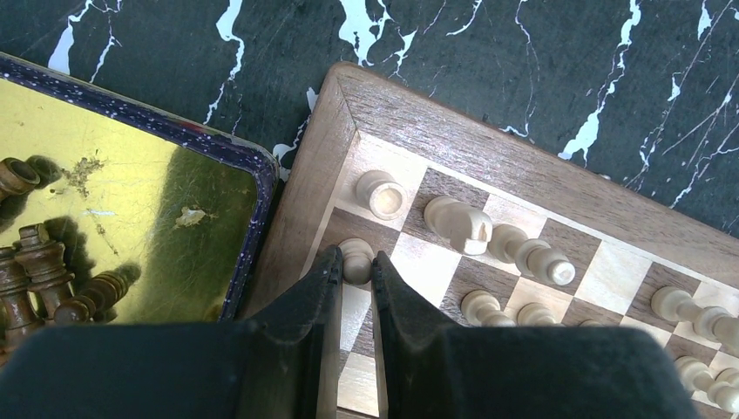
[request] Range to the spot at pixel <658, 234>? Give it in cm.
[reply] 17.7 centimeters
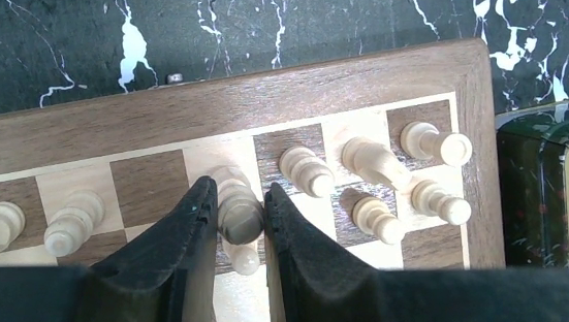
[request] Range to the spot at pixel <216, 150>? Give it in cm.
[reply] 18.9 centimeters
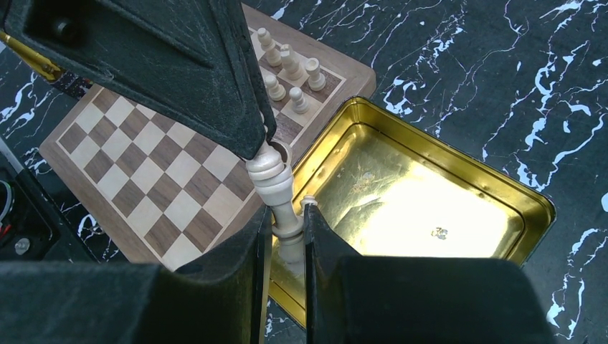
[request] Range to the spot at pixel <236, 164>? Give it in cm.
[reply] 29.6 centimeters
